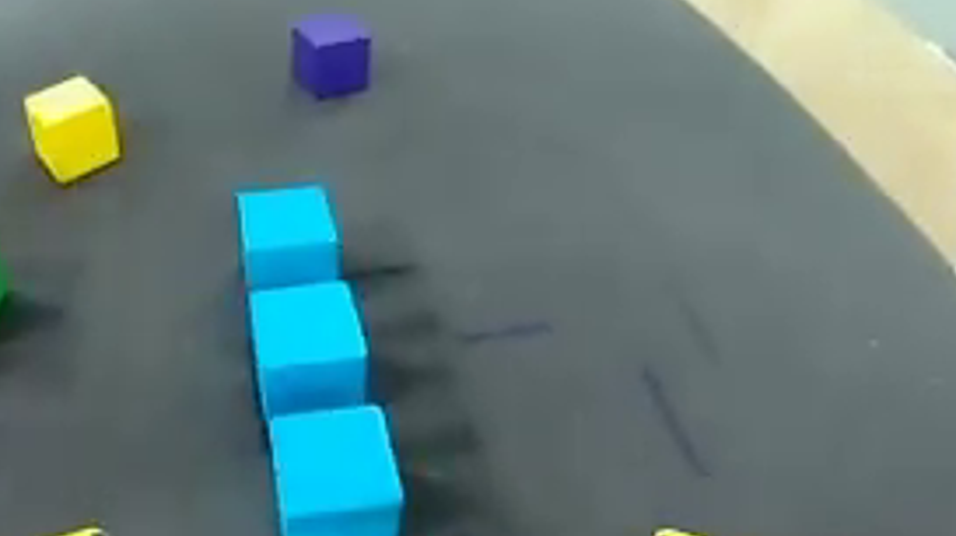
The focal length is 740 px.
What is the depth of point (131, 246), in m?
0.270
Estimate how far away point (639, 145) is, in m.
0.351
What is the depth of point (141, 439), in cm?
21.2
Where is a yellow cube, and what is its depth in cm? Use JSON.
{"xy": [71, 117], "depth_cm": 28.0}
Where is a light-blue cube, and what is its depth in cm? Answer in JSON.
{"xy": [334, 457], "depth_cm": 18.0}
